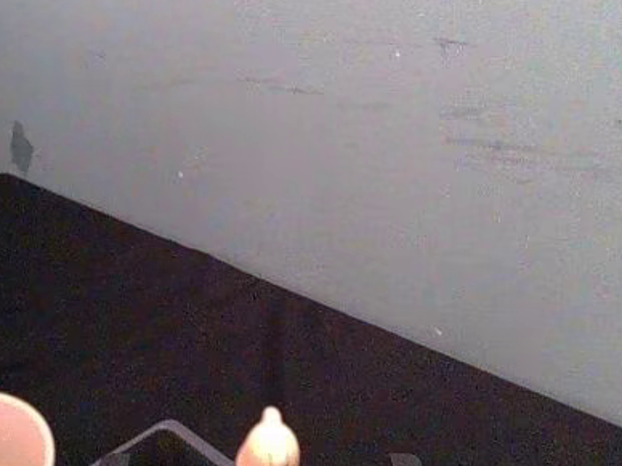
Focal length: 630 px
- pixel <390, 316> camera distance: 20.2 inches
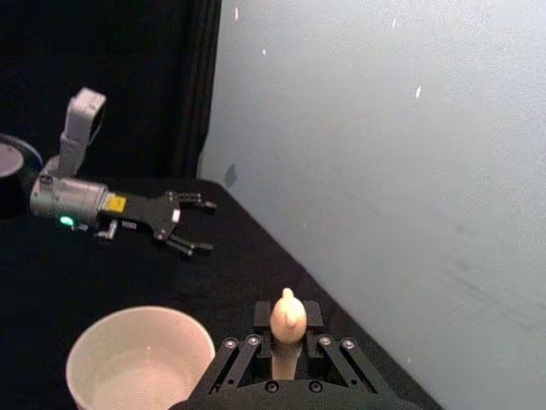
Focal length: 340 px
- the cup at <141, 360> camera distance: 14.5 inches
